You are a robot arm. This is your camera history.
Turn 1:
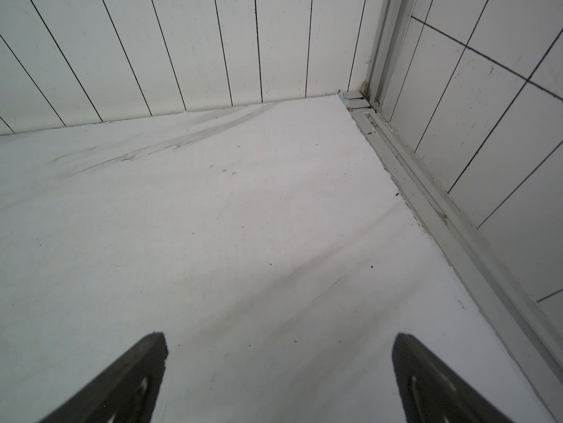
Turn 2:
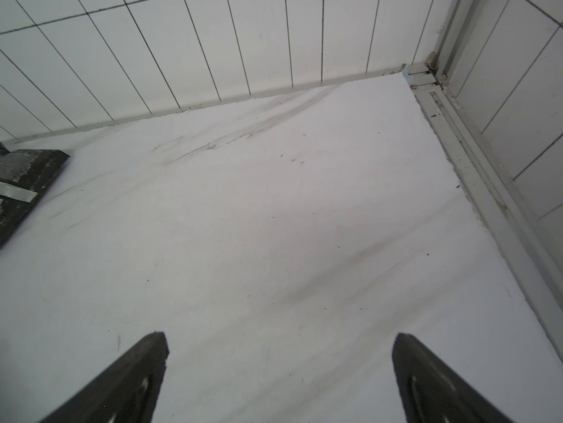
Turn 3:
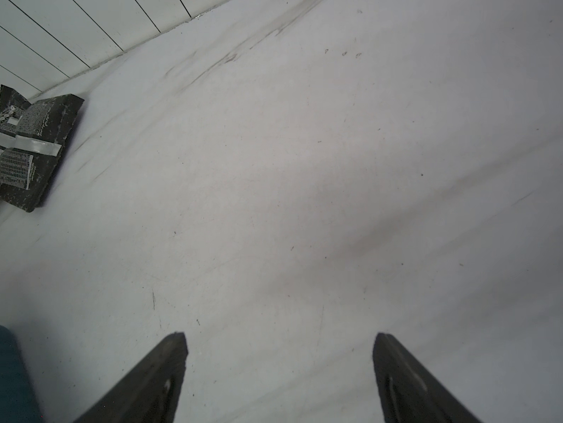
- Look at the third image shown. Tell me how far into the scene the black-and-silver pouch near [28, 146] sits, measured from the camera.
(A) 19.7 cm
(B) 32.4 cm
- B
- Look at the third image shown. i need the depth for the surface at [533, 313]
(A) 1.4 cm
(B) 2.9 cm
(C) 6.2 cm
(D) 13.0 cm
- D
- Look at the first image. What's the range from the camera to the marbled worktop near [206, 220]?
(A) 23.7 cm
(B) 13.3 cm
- A
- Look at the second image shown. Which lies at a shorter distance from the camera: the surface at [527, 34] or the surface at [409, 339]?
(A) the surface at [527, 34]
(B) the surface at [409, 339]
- B
